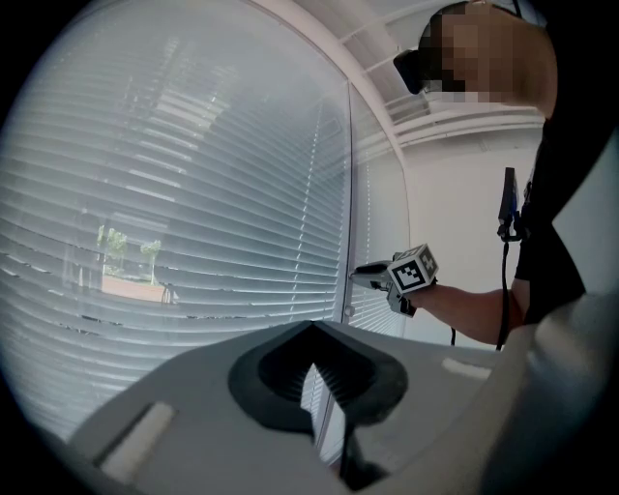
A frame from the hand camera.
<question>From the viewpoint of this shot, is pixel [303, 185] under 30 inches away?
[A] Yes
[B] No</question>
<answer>[A] Yes</answer>
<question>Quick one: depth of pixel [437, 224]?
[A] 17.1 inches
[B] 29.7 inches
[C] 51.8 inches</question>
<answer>[C] 51.8 inches</answer>
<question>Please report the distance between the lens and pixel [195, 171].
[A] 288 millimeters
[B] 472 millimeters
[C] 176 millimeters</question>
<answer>[C] 176 millimeters</answer>
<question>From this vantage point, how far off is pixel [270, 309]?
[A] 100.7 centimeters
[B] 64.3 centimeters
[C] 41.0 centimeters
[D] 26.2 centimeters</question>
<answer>[D] 26.2 centimeters</answer>
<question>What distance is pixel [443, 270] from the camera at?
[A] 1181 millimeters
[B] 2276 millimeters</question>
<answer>[A] 1181 millimeters</answer>
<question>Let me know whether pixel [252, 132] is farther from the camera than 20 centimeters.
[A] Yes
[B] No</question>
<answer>[A] Yes</answer>
